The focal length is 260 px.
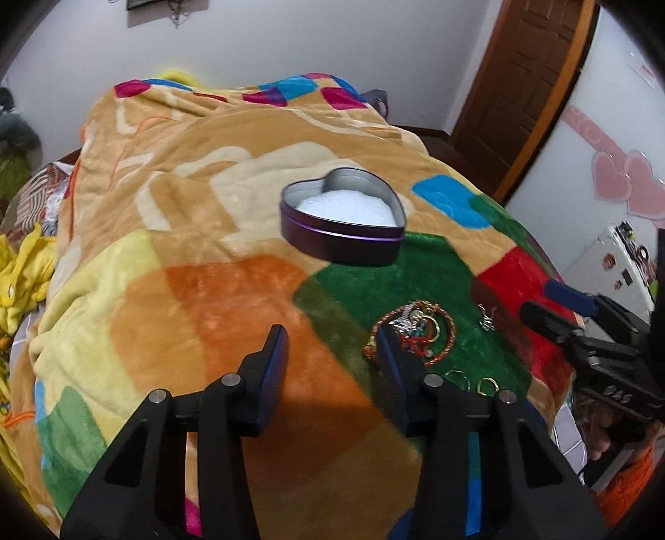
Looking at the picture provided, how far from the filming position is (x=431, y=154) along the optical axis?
1673mm

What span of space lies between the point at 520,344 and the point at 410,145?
1.601ft

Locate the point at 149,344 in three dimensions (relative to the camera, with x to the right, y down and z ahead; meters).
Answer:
(-0.088, 0.037, 0.096)

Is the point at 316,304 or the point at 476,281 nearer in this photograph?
the point at 316,304

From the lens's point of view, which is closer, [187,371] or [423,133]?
[187,371]

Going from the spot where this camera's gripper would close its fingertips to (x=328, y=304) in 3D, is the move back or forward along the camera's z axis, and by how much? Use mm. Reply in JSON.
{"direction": "forward", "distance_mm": 38}

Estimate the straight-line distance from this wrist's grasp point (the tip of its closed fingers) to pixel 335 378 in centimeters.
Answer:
2.4

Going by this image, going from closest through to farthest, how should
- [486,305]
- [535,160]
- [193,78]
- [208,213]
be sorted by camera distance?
[486,305]
[208,213]
[535,160]
[193,78]

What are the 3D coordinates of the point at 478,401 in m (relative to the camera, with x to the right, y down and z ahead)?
(0.045, 0.041, 0.062)

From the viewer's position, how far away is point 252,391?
74 mm

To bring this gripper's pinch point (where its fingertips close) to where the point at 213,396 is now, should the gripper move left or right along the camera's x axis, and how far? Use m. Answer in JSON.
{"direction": "left", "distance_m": 0.038}

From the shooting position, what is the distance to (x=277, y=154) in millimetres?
272

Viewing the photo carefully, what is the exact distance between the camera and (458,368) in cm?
14.6

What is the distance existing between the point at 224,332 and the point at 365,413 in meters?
0.083

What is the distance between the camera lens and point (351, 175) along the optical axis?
23.2 centimetres

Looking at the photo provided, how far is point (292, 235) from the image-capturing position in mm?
193

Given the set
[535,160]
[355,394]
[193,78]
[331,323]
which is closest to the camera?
[355,394]

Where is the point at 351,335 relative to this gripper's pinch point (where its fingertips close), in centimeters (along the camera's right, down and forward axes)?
(1.2, 0.7, 2.5)

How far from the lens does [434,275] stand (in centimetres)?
19.8

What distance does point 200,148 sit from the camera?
254mm

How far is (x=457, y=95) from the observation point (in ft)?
5.196

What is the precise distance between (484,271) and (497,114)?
1930 mm

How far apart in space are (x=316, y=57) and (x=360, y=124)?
38.49 inches

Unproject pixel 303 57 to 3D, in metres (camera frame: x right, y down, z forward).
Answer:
(-0.160, -1.141, 1.035)

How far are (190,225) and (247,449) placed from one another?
17.6 cm

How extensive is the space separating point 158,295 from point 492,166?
6.857 ft

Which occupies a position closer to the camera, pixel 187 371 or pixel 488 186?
pixel 187 371
